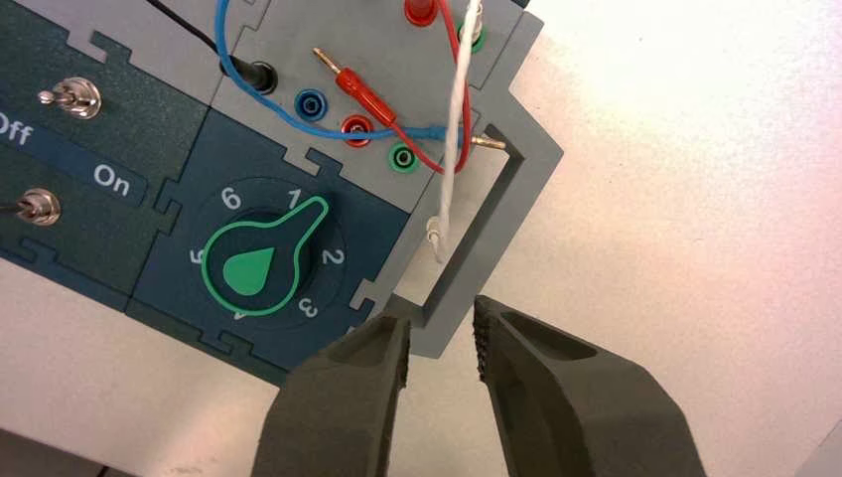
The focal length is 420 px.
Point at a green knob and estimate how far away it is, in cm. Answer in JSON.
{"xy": [260, 266], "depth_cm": 17.6}
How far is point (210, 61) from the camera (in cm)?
17.7
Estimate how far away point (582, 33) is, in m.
0.255
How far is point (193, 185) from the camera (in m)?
0.188
